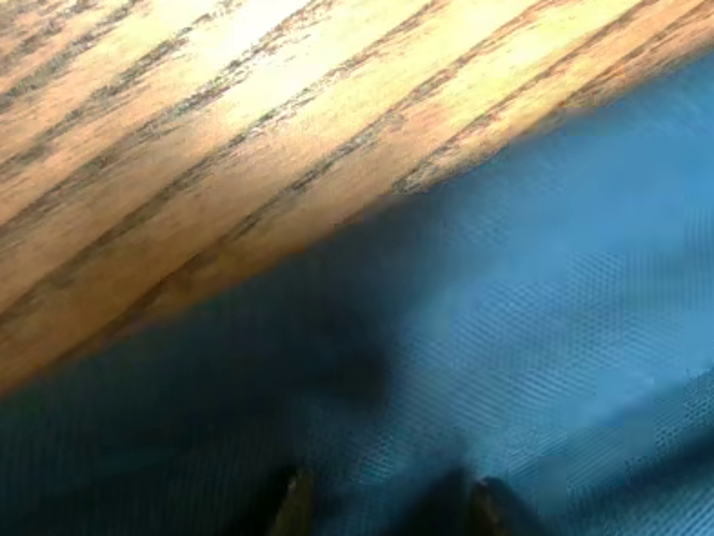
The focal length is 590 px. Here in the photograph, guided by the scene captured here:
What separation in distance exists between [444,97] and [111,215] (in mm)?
55

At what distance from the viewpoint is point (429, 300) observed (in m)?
0.091

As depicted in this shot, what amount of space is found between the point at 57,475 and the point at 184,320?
0.092 feet

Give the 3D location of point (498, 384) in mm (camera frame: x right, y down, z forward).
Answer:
(23, 19, 92)

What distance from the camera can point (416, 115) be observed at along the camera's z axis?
0.096 m

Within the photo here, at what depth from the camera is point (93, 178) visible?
8.9 cm

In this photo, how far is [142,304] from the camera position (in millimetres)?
91

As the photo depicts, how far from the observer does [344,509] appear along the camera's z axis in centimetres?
9.0

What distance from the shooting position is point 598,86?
10.2 cm

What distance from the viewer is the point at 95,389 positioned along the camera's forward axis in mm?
86

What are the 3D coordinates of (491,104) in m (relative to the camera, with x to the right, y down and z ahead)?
(0.023, -0.027, 0.099)

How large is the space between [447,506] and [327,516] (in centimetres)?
1.9

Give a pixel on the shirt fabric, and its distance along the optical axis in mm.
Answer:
(684, 307), 97 mm

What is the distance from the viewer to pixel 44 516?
8.5cm

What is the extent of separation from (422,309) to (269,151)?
34 mm
